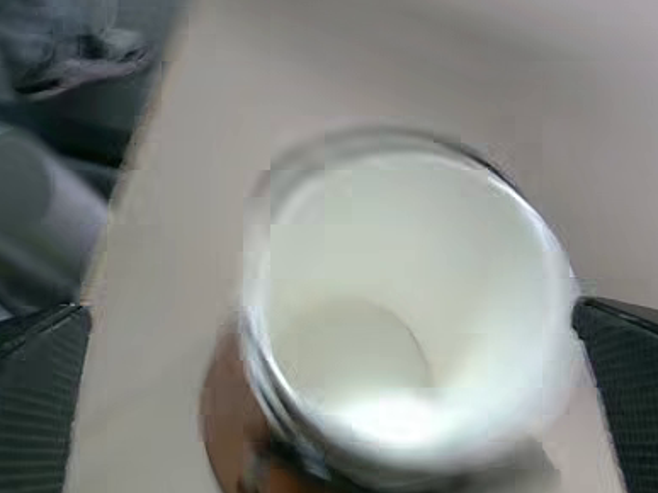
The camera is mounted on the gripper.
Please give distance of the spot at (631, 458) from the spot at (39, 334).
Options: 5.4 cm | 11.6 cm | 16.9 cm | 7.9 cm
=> 7.9 cm
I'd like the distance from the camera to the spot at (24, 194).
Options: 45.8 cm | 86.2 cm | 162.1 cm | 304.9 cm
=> 45.8 cm
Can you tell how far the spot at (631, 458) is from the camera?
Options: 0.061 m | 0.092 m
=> 0.092 m
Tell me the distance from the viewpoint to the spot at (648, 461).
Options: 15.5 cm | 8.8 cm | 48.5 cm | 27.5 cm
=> 8.8 cm
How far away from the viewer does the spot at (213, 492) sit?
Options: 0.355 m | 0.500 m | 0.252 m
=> 0.252 m
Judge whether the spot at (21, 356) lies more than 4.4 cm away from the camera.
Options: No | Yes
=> Yes
